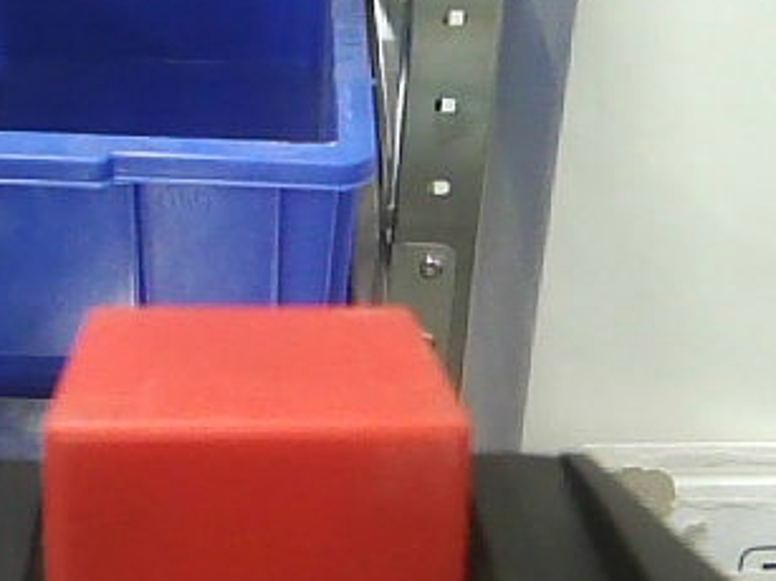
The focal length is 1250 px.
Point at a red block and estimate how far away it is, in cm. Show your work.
Location: (259, 496)
Edges: (46, 558), (463, 558)
Span in the image = 463 - 46 = 417 px
Actual span ≈ 3.5 cm
Depth = focal length × actual span / span in the image = 1250 × 3.5 / 417 = 10.5 cm
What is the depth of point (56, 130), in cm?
87.4
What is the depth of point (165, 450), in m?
0.095
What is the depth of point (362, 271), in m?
0.708
